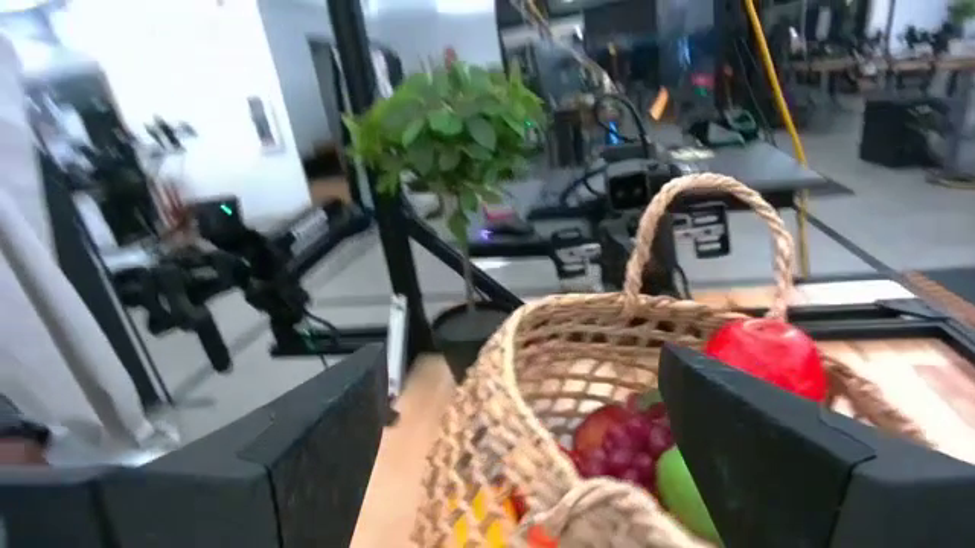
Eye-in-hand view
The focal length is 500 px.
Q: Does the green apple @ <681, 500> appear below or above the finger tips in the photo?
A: below
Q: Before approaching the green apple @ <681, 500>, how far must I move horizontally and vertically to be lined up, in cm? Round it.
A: right by 12, then down by 20
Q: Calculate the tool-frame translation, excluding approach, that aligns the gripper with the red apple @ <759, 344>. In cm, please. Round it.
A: right by 17, then down by 10
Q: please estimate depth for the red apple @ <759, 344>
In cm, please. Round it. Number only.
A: 33
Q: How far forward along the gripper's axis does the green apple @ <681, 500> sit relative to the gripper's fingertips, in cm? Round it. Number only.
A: 16
